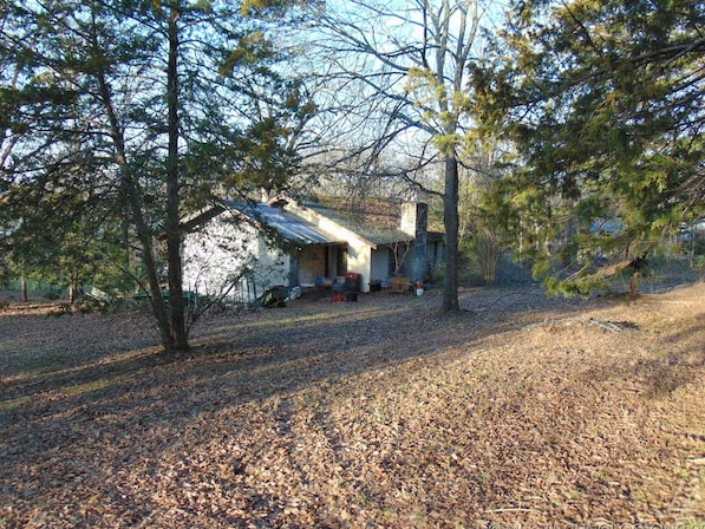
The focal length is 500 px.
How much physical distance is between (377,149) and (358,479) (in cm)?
964

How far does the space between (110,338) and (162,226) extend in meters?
6.19

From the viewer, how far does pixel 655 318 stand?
40.2ft

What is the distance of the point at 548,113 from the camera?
598 centimetres

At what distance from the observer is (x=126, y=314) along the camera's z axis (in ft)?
30.7

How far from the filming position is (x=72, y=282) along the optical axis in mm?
7572

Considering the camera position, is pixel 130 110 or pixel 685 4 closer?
pixel 685 4

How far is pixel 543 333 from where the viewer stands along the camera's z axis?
10.6m

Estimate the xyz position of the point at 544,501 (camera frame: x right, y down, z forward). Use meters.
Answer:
(1.45, 1.78, 3.76)

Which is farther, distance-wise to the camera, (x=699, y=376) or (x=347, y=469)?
(x=699, y=376)

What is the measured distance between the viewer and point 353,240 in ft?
71.9

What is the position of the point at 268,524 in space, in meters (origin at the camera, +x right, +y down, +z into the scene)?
(-0.60, 1.85, 3.56)

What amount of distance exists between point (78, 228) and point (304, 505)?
528 centimetres

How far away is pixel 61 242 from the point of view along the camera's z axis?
268 inches

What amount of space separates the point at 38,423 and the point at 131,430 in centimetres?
136

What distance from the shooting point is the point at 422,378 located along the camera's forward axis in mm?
7241

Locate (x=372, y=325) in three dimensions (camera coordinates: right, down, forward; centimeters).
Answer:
(52, 158, 1296)

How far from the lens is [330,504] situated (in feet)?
12.5

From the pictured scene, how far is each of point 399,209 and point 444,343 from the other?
16.6 m

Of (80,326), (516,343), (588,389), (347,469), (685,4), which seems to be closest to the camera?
(347,469)

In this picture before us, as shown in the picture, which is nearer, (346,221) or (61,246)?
(61,246)

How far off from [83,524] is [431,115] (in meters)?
6.15

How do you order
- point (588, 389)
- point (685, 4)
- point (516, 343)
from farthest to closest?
point (516, 343) > point (588, 389) > point (685, 4)
